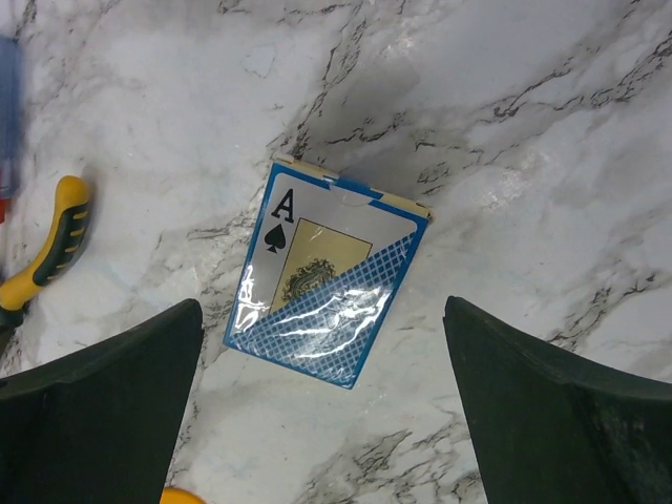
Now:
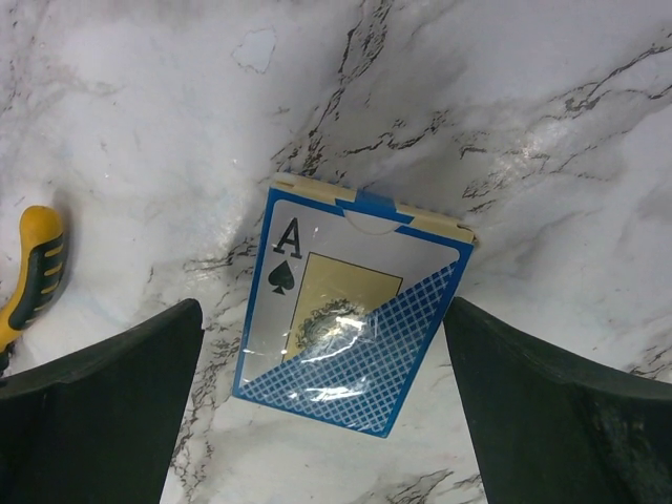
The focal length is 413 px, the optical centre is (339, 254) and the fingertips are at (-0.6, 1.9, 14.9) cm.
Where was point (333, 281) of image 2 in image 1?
[317, 243]
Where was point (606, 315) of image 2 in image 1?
[533, 285]
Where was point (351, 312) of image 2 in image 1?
[329, 271]
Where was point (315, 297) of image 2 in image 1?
[301, 257]
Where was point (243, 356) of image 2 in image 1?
[236, 306]
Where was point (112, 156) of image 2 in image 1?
[137, 139]
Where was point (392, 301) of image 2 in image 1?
[362, 263]
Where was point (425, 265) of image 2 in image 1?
[390, 233]
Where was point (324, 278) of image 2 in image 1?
[310, 241]
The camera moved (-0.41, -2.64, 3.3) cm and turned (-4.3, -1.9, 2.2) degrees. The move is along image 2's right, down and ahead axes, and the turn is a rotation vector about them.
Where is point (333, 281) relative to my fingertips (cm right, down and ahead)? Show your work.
Match in image 1: (317, 243)
Lens distortion: small
Corrected for the turn = (317, 243) rotated by (4.3, 1.9, -2.2) degrees = (330, 212)
Shift in y = 212 − 281 = -69 px
Pixels from centre = 212 − 254 = -42 px
Depth = (focal length × move down − pixels from centre × move ahead) ÷ shift = (413 × (-2.64) − (-42) × 3.3) ÷ (-69) = (-1090.32 − (-138.6)) ÷ (-69) = -951.72 ÷ (-69) = 13.8 cm
Right of the camera = (x − centre x) × depth ÷ focal length = (333 − 339) × 13.8 ÷ 413 = -0.2 cm
Down from the camera = (y − centre y) × depth ÷ focal length = (281 − 254) × 13.8 ÷ 413 = 0.9 cm
Offset = (right, down, depth) − fingertips = (-0.2, 0.9, 13.8) − (-0.6, 1.9, 14.9) = (0.4, -1.0, -1.1) cm
Between the fingers? maybe
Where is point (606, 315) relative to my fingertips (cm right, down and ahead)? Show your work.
Match in image 1: (533, 285)
Lens distortion: small
Corrected for the turn = (533, 285) rotated by (4.3, 1.9, -2.2) degrees = (550, 246)
Shift in y = 246 − 315 = -69 px
Pixels from centre = 246 − 254 = -8 px
Depth = (focal length × move down − pixels from centre × move ahead) ÷ shift = (413 × (-2.64) − (-8) × 3.3) ÷ (-69) = (-1090.32 − (-26.4)) ÷ (-69) = -1063.92 ÷ (-69) = 15.4 cm
Right of the camera = (x − centre x) × depth ÷ focal length = (606 − 339) × 15.4 ÷ 413 = 10.0 cm
Down from the camera = (y − centre y) × depth ÷ focal length = (315 − 254) × 15.4 ÷ 413 = 2.3 cm
Offset = (right, down, depth) − fingertips = (10.0, 2.3, 15.4) − (-0.6, 1.9, 14.9) = (10.6, 0.4, 0.5) cm
Between the fingers? no
